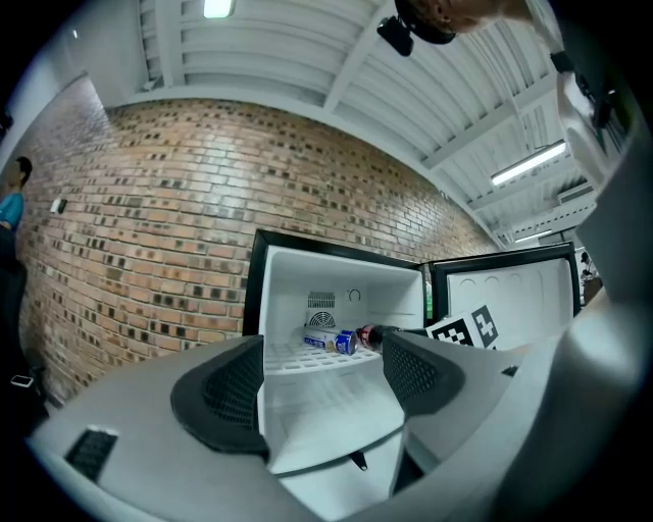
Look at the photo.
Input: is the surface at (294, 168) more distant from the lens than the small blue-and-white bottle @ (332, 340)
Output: yes
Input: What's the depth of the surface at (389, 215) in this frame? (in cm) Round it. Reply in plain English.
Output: Measured from the camera, the surface at (389, 215) is 111 centimetres away.
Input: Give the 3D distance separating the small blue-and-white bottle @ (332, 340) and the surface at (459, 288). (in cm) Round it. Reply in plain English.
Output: A straight line from the small blue-and-white bottle @ (332, 340) to the surface at (459, 288) would be 33 centimetres long.
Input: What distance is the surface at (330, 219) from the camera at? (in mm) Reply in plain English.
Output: The depth of the surface at (330, 219) is 872 millimetres.
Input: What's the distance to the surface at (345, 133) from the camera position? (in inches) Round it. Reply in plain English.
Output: Seen from the camera, the surface at (345, 133) lies at a depth of 45 inches.
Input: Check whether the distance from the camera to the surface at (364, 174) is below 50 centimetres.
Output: no
